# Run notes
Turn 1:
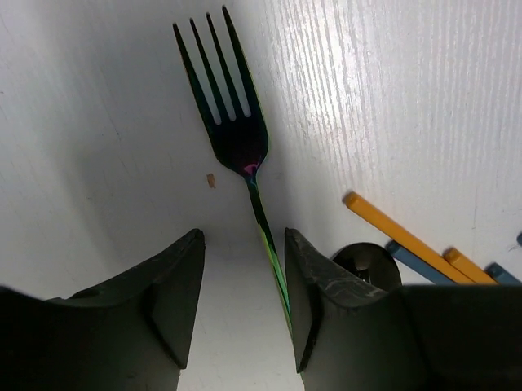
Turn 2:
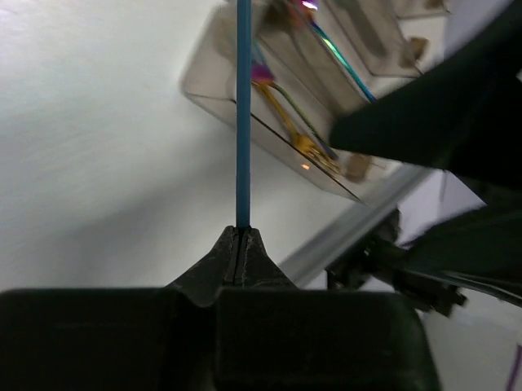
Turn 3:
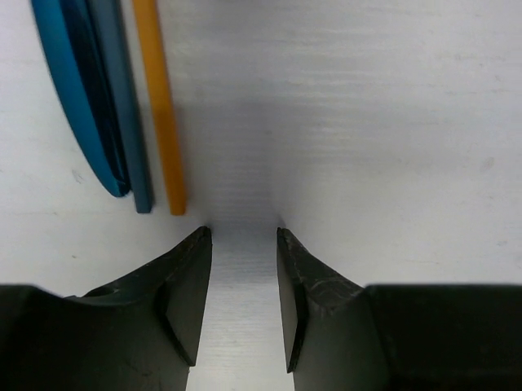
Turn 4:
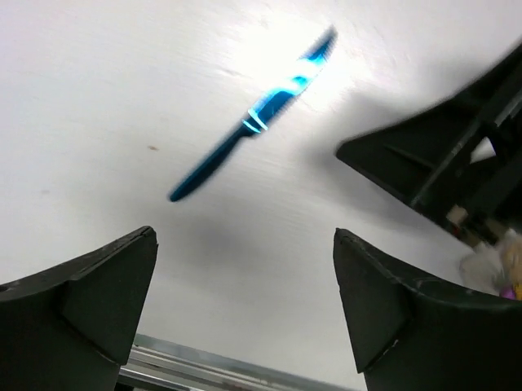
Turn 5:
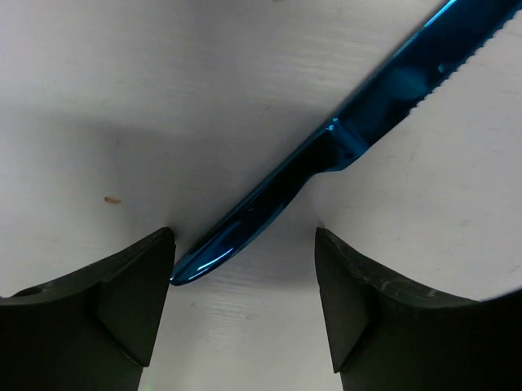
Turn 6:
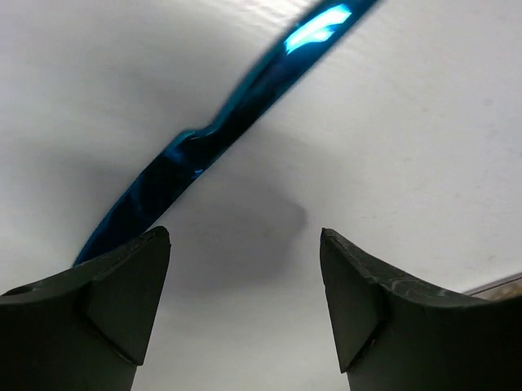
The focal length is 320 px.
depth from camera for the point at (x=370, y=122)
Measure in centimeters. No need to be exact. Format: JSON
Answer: {"answer_cm": 14}
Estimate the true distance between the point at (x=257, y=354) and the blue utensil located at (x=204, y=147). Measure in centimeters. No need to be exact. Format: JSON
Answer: {"answer_cm": 15}
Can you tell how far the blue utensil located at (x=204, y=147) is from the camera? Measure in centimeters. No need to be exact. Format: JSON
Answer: {"answer_cm": 14}
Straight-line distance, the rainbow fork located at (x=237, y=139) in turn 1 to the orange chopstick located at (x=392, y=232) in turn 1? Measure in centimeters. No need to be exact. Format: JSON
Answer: {"answer_cm": 8}
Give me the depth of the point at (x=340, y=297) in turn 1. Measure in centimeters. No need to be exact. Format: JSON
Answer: {"answer_cm": 7}
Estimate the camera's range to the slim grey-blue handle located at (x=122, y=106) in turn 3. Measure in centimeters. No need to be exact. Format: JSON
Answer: {"answer_cm": 11}
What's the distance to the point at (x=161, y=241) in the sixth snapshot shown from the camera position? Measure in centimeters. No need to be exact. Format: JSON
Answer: {"answer_cm": 14}
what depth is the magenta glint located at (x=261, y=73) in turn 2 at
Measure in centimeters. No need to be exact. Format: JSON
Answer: {"answer_cm": 27}
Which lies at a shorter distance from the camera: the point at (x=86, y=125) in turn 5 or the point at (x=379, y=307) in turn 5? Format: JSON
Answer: {"answer": "point at (x=379, y=307) in turn 5"}
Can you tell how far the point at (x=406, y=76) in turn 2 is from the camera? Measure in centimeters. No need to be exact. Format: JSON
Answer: {"answer_cm": 38}
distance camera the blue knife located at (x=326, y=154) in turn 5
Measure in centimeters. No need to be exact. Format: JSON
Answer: {"answer_cm": 12}
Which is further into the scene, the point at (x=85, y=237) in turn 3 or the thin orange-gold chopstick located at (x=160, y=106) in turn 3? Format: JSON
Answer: {"answer": "point at (x=85, y=237) in turn 3"}
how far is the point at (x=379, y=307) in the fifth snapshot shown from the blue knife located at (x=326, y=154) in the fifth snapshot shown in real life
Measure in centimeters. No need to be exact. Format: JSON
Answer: {"answer_cm": 6}
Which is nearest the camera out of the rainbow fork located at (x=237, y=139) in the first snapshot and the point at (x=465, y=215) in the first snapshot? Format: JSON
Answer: {"answer": "rainbow fork located at (x=237, y=139) in the first snapshot"}
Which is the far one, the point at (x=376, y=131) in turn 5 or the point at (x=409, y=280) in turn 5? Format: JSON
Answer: {"answer": "point at (x=376, y=131) in turn 5"}
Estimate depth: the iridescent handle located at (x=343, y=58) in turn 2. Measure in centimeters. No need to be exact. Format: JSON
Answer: {"answer_cm": 34}
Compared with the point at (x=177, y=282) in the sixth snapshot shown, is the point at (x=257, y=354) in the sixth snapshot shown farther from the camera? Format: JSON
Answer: {"answer": true}
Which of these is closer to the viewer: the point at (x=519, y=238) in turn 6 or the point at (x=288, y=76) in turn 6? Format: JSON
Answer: {"answer": "point at (x=288, y=76) in turn 6"}
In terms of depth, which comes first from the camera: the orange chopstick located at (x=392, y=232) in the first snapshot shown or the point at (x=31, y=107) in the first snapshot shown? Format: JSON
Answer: {"answer": "point at (x=31, y=107) in the first snapshot shown"}
